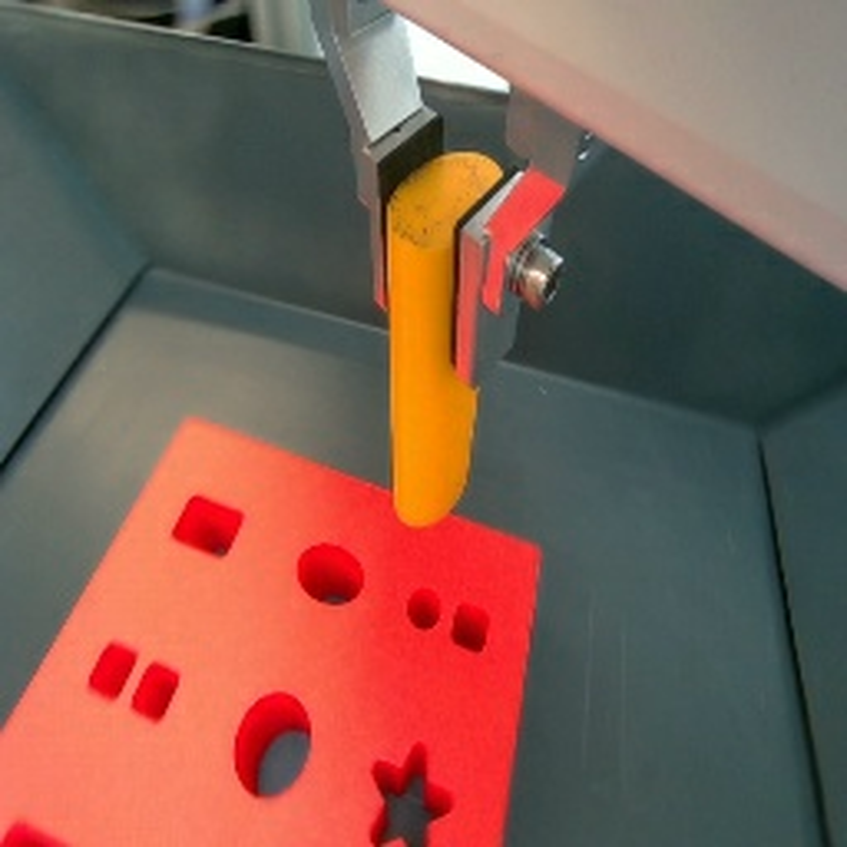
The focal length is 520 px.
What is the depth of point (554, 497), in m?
0.368
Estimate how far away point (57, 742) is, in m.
0.237
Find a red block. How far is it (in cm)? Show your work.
Location: (253, 597)
Endpoints: (61, 633), (527, 633)
Size in pixels = 527 - 61 = 466 px
Real size ~ 23.9 cm
Depth = focal length * real size / size in pixels = 520 * 23.9 / 466 = 26.7 cm
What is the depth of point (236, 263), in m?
0.452
